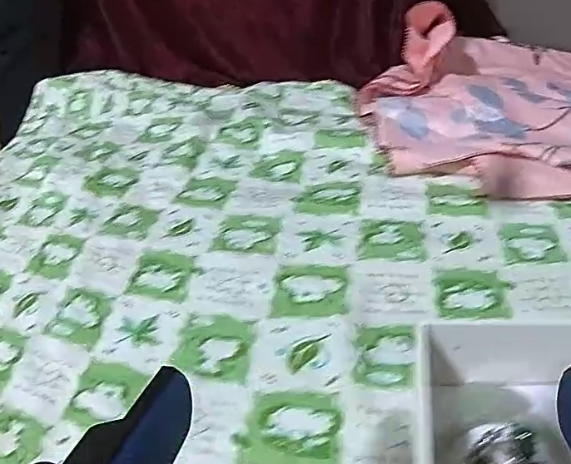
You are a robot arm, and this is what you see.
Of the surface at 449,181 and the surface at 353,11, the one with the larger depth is the surface at 353,11.
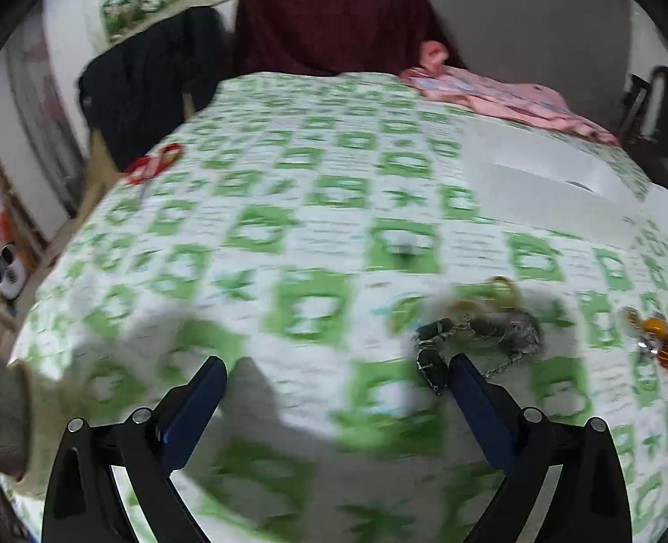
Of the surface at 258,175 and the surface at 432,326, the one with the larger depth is the surface at 258,175.
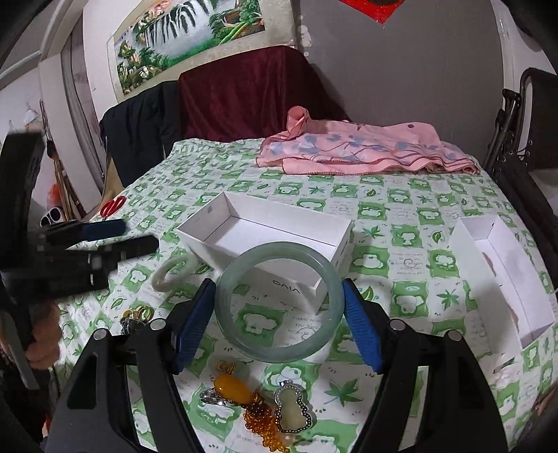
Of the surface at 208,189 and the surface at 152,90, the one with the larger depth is the surface at 152,90.
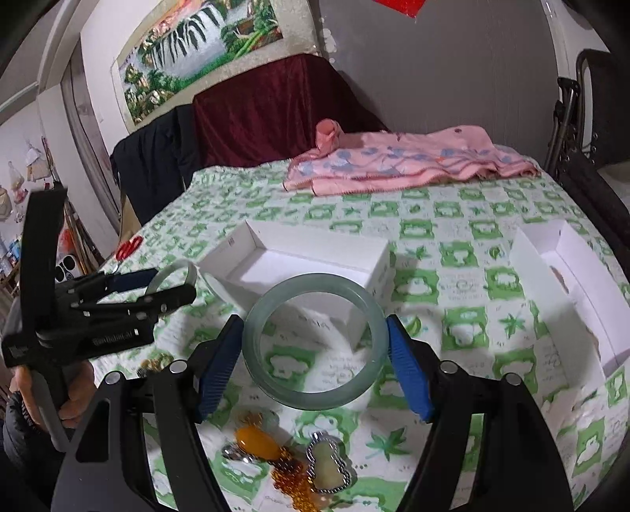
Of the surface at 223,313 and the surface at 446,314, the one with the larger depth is the surface at 223,313.
